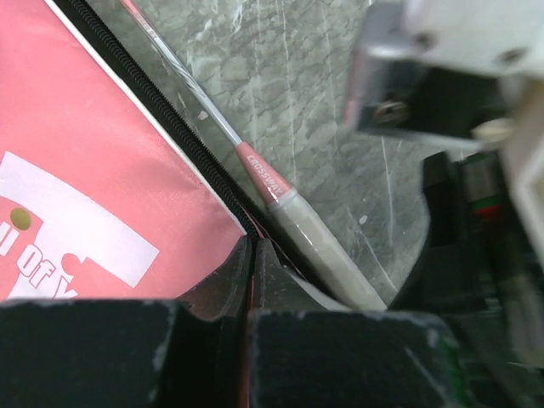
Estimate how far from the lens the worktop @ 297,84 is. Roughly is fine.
Approx. 10 in

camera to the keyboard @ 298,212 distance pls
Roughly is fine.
This image doesn't seem to have a keyboard in it.

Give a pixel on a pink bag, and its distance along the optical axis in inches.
84,153, 8 in

